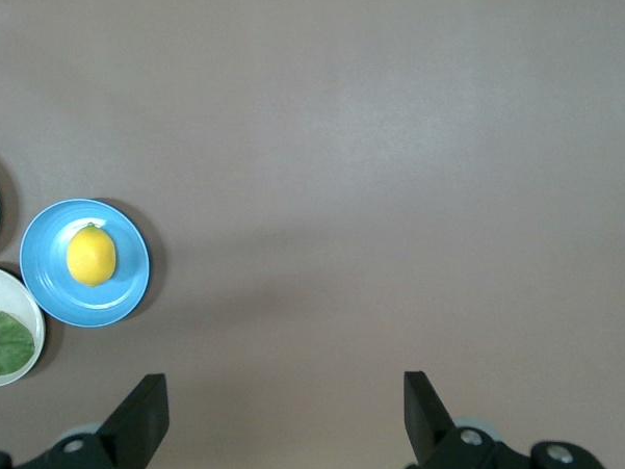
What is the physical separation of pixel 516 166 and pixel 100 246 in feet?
2.025

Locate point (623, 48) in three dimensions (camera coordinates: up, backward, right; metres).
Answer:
(0.263, -0.560, 0.438)

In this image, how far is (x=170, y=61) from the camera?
0.586m

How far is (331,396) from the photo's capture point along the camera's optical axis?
25.72 inches

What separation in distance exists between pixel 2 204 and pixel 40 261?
0.359 ft

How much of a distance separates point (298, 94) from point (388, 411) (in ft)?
1.698

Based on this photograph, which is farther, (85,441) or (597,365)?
(597,365)

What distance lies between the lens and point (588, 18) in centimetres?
55.5

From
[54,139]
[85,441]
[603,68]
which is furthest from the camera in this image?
[54,139]

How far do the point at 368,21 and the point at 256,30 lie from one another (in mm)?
161

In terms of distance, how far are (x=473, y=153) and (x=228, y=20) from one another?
406mm

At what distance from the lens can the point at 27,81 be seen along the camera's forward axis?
0.598 meters

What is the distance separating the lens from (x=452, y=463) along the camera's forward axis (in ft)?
0.308

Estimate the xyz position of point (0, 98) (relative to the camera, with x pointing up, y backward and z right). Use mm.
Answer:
(206, -603, -472)

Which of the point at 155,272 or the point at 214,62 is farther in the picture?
the point at 155,272

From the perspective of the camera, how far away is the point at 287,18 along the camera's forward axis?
57.1cm

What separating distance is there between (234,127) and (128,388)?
1.512ft

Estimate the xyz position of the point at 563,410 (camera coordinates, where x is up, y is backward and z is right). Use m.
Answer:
(-0.283, -0.641, 0.403)

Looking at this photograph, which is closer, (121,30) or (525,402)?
(121,30)

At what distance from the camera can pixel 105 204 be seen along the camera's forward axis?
0.603 m

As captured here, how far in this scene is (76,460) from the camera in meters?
0.097

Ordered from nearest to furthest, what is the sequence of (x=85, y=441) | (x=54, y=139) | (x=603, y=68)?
(x=85, y=441) → (x=603, y=68) → (x=54, y=139)

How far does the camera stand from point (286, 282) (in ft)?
2.061
